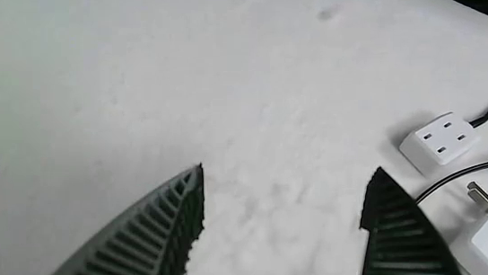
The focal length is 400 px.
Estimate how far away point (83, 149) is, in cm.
25.3
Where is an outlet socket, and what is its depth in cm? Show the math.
Pixel: (440, 139)
Edges: (426, 125), (452, 161)
Span in pixels = √((452 − 426)² + (161 − 125)²) = 44 px
True span ≈ 2.8 cm
Depth = focal length × true span ÷ span in pixels = 400 × 2.8 ÷ 44 = 25.5 cm
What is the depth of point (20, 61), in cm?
29.1
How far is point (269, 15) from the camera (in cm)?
36.0
